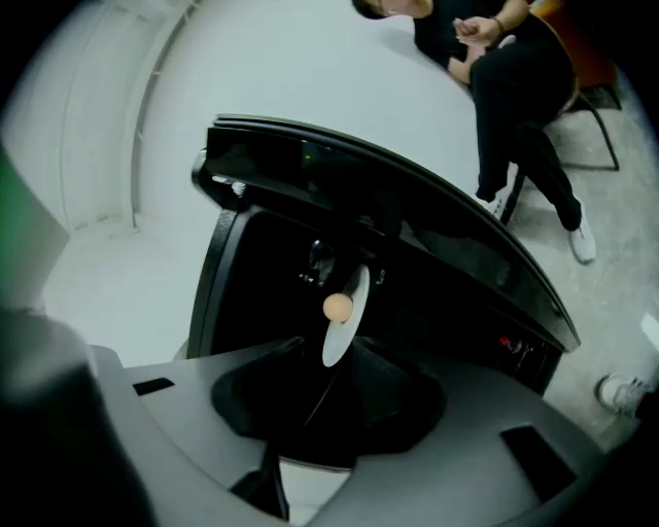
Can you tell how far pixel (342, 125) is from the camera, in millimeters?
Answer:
Depth: 565 mm.
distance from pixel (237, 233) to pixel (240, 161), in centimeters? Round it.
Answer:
Around 7 cm, point to point.
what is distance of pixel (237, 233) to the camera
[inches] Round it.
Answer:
Close to 5 in.
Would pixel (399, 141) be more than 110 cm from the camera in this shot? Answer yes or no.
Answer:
No.
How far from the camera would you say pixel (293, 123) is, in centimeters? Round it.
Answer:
Approximately 7 cm.
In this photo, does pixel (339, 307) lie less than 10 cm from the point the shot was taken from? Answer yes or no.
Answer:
No.
